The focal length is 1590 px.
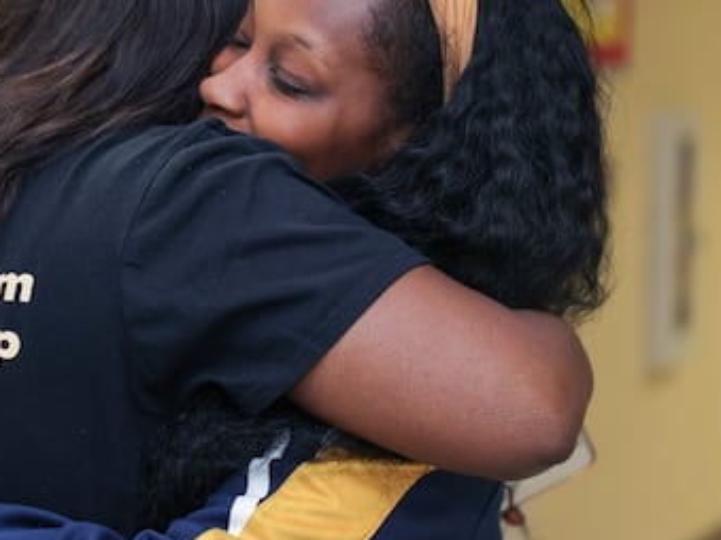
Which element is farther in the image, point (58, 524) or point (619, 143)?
point (619, 143)

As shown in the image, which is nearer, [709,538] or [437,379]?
[437,379]

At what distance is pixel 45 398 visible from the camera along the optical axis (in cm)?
108

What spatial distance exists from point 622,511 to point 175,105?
3.29 m

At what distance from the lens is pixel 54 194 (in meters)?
1.11

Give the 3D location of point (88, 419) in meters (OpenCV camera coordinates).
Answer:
(-0.19, 0.10, 1.08)

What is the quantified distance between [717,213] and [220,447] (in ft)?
13.1

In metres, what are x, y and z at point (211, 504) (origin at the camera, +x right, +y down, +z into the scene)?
(-0.10, 0.16, 1.08)

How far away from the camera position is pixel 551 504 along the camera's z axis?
3855 mm

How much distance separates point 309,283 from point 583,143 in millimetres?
276

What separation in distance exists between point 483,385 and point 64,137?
14.0 inches

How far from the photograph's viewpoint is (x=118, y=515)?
43.9 inches

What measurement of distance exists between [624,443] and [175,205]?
3328 millimetres

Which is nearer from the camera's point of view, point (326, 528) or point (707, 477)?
point (326, 528)

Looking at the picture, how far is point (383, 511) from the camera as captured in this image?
3.62ft

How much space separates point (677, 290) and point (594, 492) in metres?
0.69

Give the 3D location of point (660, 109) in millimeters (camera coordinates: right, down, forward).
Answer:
(813, -437, 4371)

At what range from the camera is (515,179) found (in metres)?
1.14

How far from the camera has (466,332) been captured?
1056mm

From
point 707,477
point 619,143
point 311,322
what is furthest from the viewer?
point 707,477

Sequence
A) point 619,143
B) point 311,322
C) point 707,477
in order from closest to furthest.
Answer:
point 311,322 < point 619,143 < point 707,477

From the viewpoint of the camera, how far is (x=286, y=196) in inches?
42.0

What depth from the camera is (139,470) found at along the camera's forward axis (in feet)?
3.63
